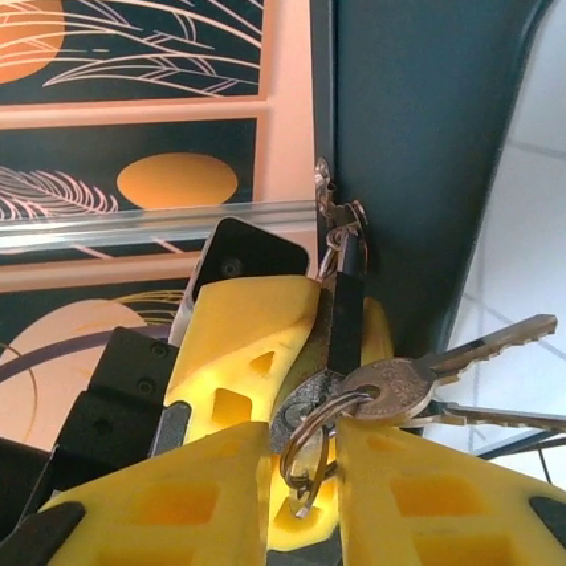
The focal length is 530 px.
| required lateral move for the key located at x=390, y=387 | Right. |
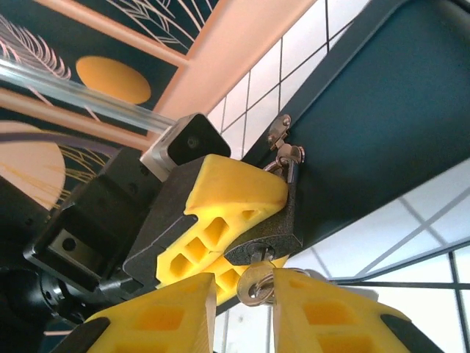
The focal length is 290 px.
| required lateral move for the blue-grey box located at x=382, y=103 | Right. |
